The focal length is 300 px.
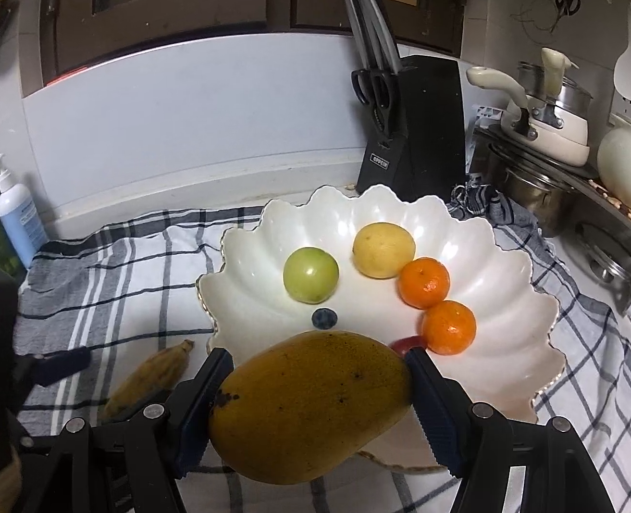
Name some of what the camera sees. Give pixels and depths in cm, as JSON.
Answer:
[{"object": "scalloped bowl", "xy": [496, 249], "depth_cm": 26.2}, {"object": "oranges", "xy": [448, 327], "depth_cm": 20.9}, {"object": "mango", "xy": [310, 405], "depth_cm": 8.1}]

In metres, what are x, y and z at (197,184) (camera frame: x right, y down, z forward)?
(-0.170, -0.105, 0.396)

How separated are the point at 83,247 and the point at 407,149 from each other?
0.474m

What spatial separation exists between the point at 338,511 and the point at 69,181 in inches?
19.93

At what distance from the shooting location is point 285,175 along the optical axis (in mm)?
440

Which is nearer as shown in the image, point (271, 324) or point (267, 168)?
point (271, 324)

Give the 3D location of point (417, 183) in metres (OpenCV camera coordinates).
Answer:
(0.145, -0.104, 0.395)

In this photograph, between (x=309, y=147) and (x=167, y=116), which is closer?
(x=167, y=116)

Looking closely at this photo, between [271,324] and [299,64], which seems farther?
[299,64]

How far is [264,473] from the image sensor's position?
0.070m

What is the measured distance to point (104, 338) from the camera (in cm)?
23.1

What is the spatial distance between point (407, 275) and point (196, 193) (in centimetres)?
31.4

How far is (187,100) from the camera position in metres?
0.334

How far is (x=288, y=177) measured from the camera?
0.443 meters

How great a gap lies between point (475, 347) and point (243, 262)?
8.54 inches

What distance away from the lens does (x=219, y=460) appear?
0.160 meters

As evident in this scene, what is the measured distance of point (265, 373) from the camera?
0.289ft

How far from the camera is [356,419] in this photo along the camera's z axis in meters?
0.083
